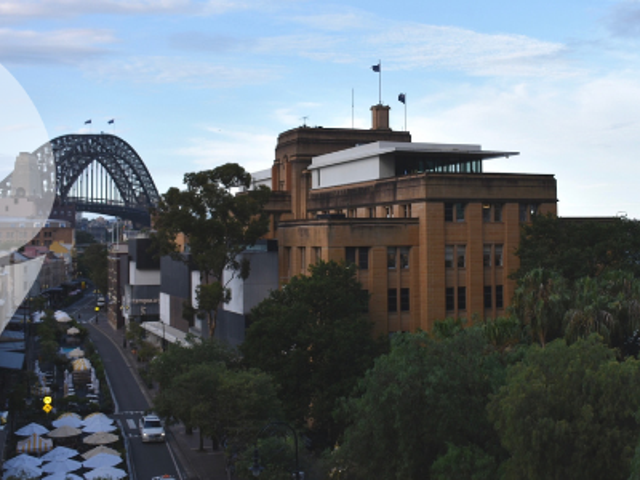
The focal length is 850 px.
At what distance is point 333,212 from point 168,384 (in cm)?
2290

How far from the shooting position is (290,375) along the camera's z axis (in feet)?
151

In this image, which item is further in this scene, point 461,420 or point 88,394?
point 88,394

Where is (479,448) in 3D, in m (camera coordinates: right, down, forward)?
(5.47, 7.17, 28.90)

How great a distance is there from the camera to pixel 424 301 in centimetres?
5404

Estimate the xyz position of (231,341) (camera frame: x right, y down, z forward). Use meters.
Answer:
(-6.74, 7.73, 65.13)

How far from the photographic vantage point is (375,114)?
75591mm

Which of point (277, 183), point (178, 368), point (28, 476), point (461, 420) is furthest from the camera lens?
point (277, 183)

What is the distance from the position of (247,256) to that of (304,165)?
38.5ft

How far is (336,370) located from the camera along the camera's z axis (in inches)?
1808

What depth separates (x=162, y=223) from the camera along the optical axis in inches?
2358

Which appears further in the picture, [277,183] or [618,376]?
[277,183]

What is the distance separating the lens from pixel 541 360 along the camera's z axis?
27.9m

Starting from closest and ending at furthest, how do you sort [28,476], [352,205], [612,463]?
[612,463]
[28,476]
[352,205]

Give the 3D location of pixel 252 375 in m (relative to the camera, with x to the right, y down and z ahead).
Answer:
(-3.32, 6.62, 41.86)

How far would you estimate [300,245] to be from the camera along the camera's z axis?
57489mm

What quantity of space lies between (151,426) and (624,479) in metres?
35.9

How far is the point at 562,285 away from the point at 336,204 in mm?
24505

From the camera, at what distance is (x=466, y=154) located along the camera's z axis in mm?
62100

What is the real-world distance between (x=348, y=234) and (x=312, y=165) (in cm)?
1729

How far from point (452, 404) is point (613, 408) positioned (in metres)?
6.53

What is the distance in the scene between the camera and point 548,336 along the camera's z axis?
1696 inches

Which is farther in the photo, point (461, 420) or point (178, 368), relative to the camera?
point (178, 368)
